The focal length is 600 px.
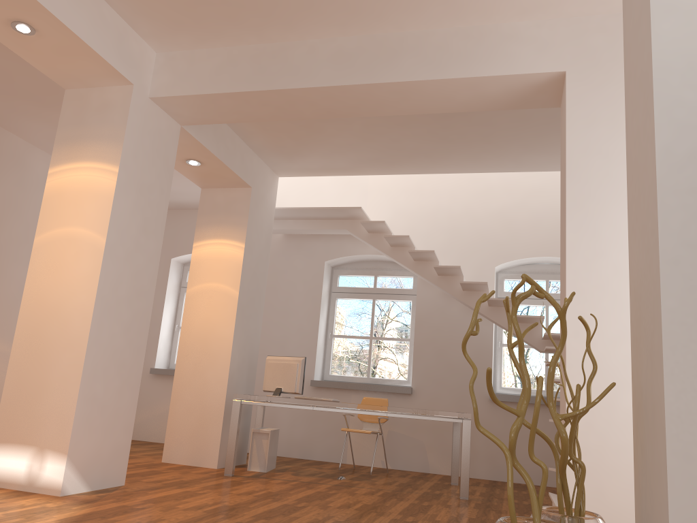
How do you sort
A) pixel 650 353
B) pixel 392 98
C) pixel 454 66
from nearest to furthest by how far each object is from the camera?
pixel 650 353 < pixel 454 66 < pixel 392 98

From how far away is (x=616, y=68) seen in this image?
389cm

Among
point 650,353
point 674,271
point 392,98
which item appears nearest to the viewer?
point 674,271

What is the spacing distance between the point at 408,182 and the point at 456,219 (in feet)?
2.84

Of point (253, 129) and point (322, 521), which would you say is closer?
point (322, 521)

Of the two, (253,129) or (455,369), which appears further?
(455,369)

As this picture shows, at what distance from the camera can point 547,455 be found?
705 cm

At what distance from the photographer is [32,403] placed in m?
4.19

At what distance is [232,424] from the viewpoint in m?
5.70

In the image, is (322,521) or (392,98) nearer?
(322,521)

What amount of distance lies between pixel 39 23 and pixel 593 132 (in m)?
3.65

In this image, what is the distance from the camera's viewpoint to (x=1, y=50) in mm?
5072

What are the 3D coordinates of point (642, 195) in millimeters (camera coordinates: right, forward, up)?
(700, 1436, 158)

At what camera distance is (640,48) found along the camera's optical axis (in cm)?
150

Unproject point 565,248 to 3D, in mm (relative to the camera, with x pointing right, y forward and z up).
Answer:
(1351, 3762, 78)

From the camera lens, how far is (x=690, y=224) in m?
1.26

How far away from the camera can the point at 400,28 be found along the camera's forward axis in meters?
4.34

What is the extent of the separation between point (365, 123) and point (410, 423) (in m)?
3.81

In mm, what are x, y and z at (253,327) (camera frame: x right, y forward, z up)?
(-1075, 6833, -744)

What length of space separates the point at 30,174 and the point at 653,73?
725cm

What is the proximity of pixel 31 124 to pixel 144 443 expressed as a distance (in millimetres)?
4261

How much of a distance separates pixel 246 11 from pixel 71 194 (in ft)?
6.18

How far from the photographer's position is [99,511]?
3.61 metres
